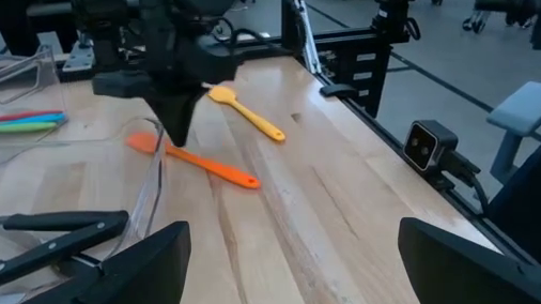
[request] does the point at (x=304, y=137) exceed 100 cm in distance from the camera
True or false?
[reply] False.
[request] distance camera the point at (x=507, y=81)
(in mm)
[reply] 2580 mm.
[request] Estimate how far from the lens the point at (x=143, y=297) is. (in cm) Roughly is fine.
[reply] 7 cm.
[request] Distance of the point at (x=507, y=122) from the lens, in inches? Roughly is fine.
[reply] 31 in.
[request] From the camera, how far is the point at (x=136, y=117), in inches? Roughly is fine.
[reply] 20 in.
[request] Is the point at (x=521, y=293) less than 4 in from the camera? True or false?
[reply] True.
